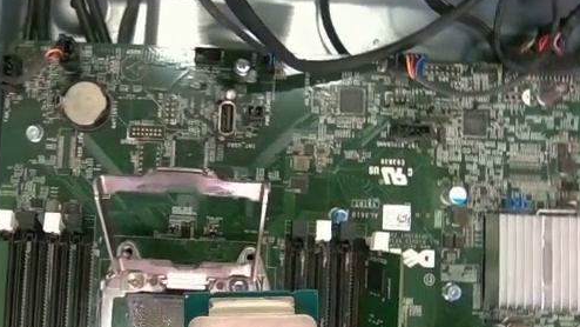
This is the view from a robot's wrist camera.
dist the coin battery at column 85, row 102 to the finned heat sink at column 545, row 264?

around 0.217 metres

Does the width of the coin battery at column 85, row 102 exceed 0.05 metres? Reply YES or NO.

NO

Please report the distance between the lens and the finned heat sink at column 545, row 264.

around 0.203 metres

